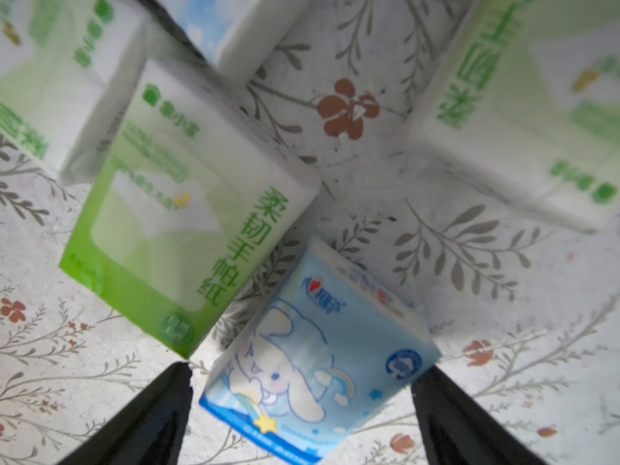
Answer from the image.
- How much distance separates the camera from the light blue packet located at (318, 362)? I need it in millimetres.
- 86 mm
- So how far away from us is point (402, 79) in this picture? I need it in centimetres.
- 8.8 cm
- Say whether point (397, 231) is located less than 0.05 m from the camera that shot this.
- no
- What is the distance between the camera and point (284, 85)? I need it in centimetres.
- 9.1 cm
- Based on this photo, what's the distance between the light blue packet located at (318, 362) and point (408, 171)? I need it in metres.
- 0.069 m
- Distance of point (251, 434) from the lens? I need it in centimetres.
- 9.6 cm
